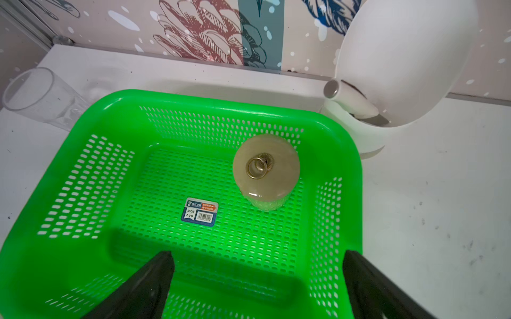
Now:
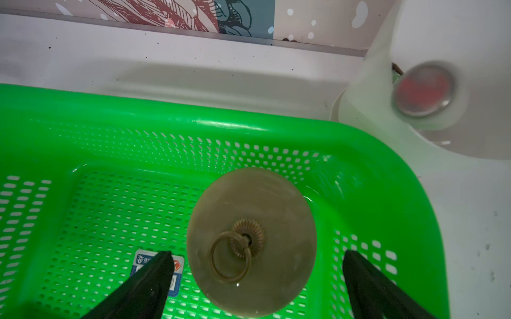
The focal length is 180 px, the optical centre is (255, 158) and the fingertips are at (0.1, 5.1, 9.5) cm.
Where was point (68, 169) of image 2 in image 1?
[144, 146]
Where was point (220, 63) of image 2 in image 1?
[244, 84]
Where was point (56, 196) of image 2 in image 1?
[135, 163]
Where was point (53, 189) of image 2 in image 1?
[134, 158]
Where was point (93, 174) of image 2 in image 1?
[158, 151]
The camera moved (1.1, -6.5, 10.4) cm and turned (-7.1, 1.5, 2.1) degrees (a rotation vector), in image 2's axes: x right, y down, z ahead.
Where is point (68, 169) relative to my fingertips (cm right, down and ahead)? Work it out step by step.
Same point in image 1: (144, 146)
Lens distortion: small
Corrected for the turn = (144, 146) rotated by (7.1, -1.5, -2.1) degrees = (135, 127)
Parallax in x = 135 - 68 = 67 px
Pixels from centre = 135 - 255 = -120 px
Depth = (focal length * move right - pixels from centre * move ahead) / parallax = (180 * 1.1 - (-120) * 10.4) / 67 = (198 - (-1248)) / 67 = 1446 / 67 = 21.6 cm
Right of the camera: about -22.7 cm
Down from the camera: about 1.3 cm
From the fingertips = (right, down, depth) - fingertips = (-22.7, 1.3, 21.6) - (0.1, 5.1, 9.5) = (-22.8, -3.8, 12.1) cm
Would the fingertips close on that exact spot? no
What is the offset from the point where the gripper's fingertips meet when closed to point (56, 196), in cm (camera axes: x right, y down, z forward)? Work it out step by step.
Same point in image 1: (135, 163)
Lens distortion: small
Corrected for the turn = (135, 163) rotated by (7.1, -1.5, -2.1) degrees = (128, 145)
Parallax in x = 128 - 56 = 72 px
Pixels from centre = 128 - 255 = -127 px
Depth = (focal length * move right - pixels from centre * move ahead) / parallax = (180 * 1.1 - (-127) * 10.4) / 72 = (198 - (-1320.8)) / 72 = 1518.8 / 72 = 21.1 cm
Right of the camera: about -23.5 cm
Down from the camera: about 4.3 cm
From the fingertips = (right, down, depth) - fingertips = (-23.5, 4.3, 21.1) - (0.1, 5.1, 9.5) = (-23.6, -0.8, 11.6) cm
Would the fingertips close on that exact spot? no
